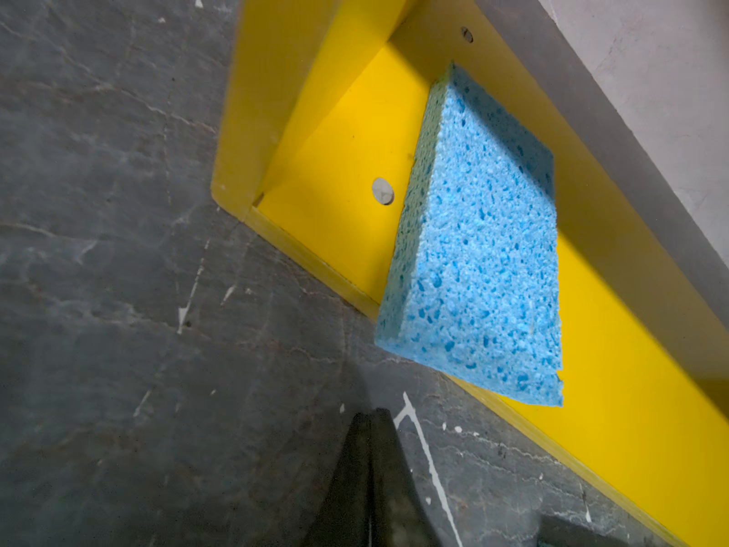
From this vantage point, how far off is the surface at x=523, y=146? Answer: Close to 143 mm.
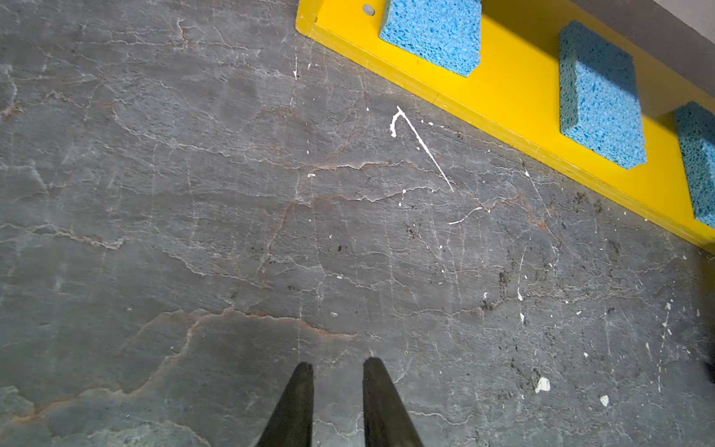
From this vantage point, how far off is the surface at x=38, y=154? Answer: Close to 130 mm.
